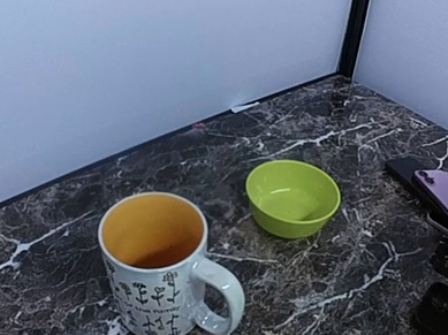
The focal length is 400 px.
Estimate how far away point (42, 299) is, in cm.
36.9
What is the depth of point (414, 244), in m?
0.472
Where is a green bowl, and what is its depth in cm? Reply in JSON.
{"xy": [294, 196], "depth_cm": 50.6}
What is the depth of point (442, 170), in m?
0.606
